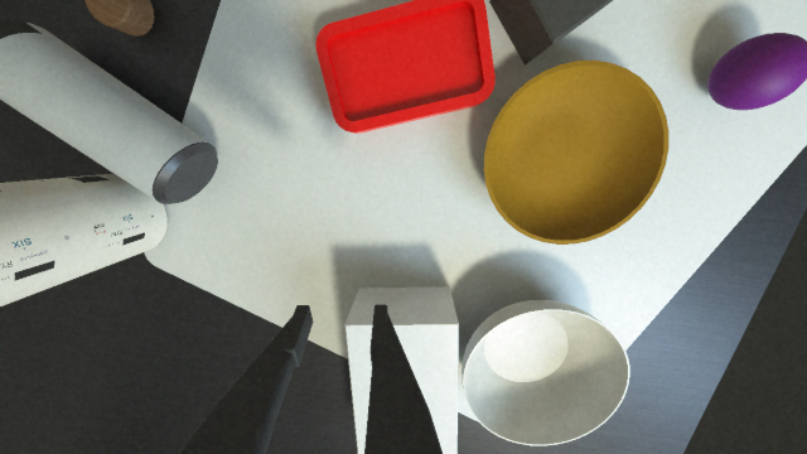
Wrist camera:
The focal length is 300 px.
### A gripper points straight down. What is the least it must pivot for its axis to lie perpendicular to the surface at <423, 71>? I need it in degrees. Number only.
0

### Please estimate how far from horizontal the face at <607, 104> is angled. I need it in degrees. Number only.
38

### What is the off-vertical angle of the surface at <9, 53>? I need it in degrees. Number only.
62

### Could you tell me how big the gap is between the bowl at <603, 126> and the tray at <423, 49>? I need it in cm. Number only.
1.4

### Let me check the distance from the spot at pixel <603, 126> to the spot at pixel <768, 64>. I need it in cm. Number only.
8.1

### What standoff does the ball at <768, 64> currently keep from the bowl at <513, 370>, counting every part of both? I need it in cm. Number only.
16.1

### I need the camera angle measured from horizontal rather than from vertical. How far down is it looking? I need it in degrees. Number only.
75

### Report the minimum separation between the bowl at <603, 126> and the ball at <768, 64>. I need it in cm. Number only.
3.7

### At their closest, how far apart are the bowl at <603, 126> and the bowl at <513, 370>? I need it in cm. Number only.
4.3

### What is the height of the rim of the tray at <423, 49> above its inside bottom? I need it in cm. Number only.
0.8

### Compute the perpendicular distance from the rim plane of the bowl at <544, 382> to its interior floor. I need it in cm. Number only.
4.0

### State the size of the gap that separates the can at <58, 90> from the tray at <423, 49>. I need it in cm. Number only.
9.0

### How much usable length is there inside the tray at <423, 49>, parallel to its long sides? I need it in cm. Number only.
9.8

